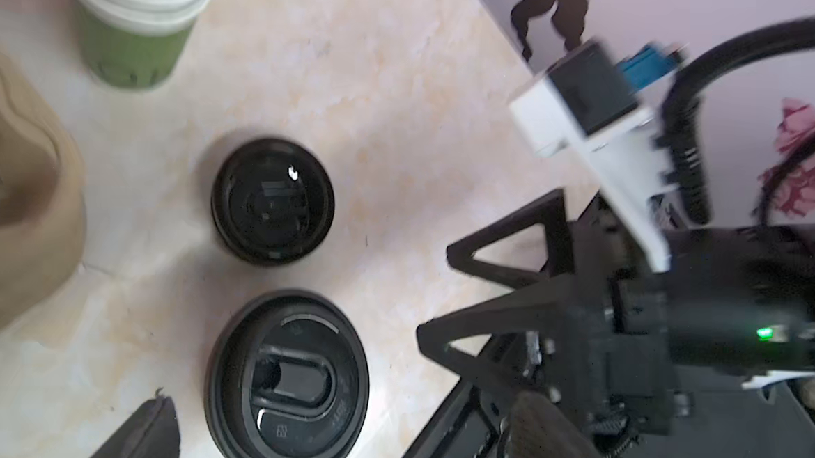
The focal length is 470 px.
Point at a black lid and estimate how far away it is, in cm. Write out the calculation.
Position in the image: (288, 376)
Endpoints: (206, 383), (368, 394)
Span in pixels = sqrt((368 - 206)^2 + (394 - 383)^2) = 162 px
True span ≈ 8.4 cm
Depth = focal length * true span / span in pixels = 470 * 8.4 / 162 = 24.4 cm
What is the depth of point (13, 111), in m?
0.20
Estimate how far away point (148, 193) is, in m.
0.34
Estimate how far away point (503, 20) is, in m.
0.68
